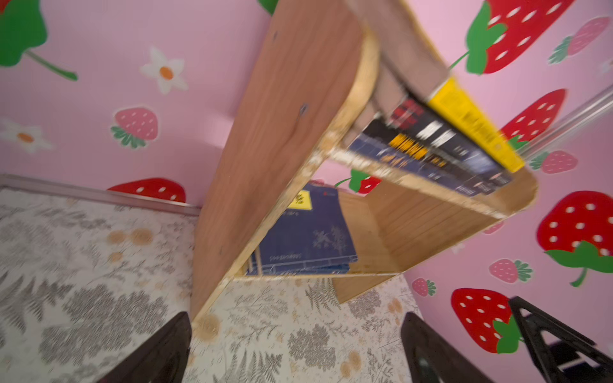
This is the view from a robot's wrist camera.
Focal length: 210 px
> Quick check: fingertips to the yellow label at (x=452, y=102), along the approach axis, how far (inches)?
2.3
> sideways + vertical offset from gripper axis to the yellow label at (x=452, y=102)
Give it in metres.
0.081 right and 0.079 up
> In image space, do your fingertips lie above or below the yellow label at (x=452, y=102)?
below
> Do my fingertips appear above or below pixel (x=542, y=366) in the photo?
above
